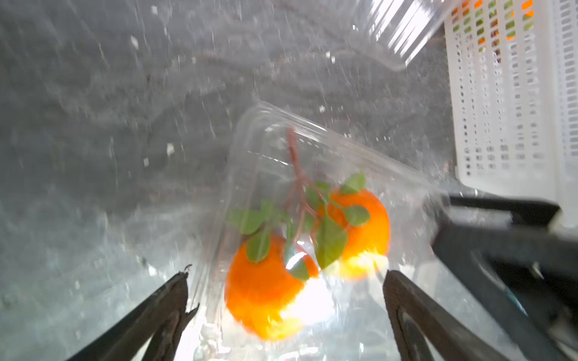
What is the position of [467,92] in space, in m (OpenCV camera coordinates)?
(0.245, -0.102, 0.276)

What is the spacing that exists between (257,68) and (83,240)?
163 mm

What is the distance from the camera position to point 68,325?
11.8cm

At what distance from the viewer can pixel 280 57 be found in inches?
7.12

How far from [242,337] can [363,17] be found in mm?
317

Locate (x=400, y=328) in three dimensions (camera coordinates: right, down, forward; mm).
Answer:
(48, 62, 85)

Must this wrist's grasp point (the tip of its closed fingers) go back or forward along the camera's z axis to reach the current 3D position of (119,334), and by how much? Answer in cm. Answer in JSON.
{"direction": "back", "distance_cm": 3.4}

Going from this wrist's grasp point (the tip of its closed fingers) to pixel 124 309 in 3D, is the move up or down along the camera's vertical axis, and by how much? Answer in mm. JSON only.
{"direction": "down", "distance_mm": 32}

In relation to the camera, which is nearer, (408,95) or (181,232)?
(181,232)

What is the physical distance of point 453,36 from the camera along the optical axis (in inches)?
11.29

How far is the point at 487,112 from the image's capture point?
0.842 ft

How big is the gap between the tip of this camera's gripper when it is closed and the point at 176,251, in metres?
0.092

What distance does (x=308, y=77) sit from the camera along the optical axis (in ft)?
0.634

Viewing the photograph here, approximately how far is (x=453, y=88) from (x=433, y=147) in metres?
0.092

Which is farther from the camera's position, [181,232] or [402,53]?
[402,53]

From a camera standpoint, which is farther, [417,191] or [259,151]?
[417,191]

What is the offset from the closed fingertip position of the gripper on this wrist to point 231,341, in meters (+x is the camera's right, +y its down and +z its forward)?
(-0.044, 0.073, 0.063)

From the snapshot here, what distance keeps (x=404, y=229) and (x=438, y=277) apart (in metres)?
0.102

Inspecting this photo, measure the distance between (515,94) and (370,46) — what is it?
0.168 m

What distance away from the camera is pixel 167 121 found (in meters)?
0.142

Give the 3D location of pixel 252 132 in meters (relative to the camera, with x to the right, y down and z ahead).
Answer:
(-0.029, -0.031, 0.169)

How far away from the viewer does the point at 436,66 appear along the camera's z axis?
0.289 meters

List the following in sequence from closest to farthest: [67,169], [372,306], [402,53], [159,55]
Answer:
[67,169], [159,55], [372,306], [402,53]

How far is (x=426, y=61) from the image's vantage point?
279 mm

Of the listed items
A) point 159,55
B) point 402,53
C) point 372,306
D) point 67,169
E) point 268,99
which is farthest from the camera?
point 402,53

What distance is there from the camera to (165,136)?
0.141m

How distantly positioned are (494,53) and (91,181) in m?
0.411
